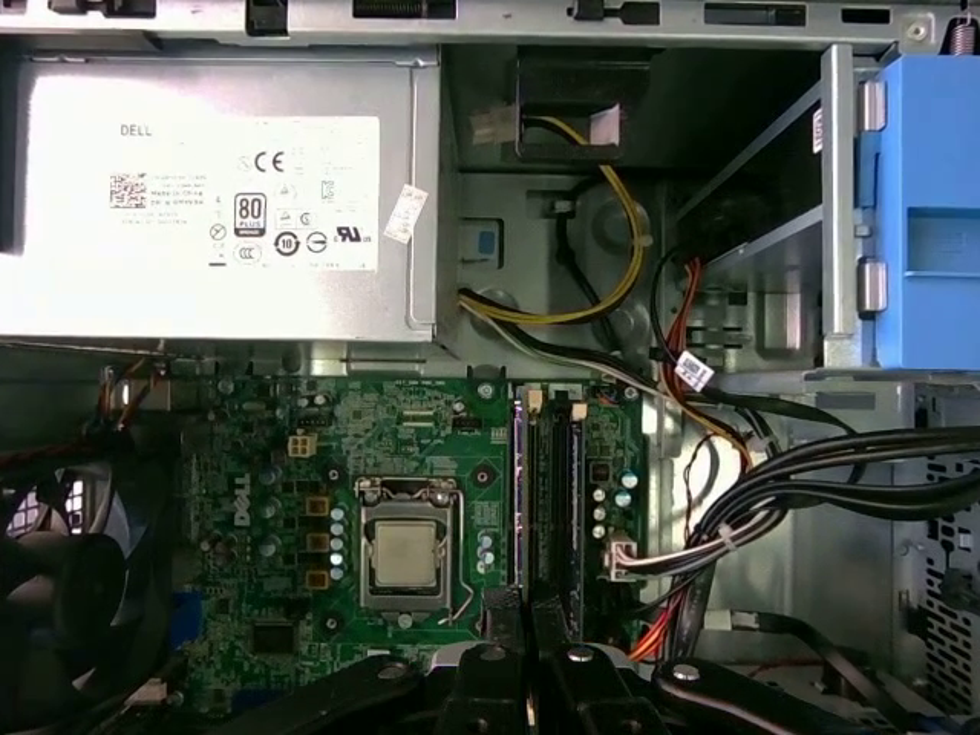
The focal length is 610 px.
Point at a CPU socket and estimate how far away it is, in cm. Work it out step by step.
Location: (406, 512)
Edges: (406, 478), (406, 611)
Size in the image = 611 - 478 = 133 px
True size: about 6.6 cm
Distance from the camera = focal length * true size / size in the image = 610 * 6.6 / 133 = 30.3 cm
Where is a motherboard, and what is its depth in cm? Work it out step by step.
Location: (356, 509)
Edges: (194, 546), (600, 549)
Size in the image = sqrt((600 - 194)^2 + (549 - 546)^2) = 406 px
True size: about 20.2 cm
Distance from the camera = focal length * true size / size in the image = 610 * 20.2 / 406 = 30.3 cm
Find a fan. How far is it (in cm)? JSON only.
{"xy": [86, 567], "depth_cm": 20.4}
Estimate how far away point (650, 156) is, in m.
0.280
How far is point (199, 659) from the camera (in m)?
0.303
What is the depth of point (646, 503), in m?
0.308
